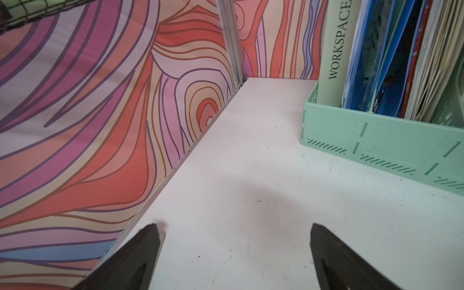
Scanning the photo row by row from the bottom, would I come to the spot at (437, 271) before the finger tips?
yes
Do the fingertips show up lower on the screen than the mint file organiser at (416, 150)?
yes
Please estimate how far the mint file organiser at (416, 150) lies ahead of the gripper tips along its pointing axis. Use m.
~0.107m
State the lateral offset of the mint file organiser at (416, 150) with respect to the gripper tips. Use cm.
right: 22.2cm
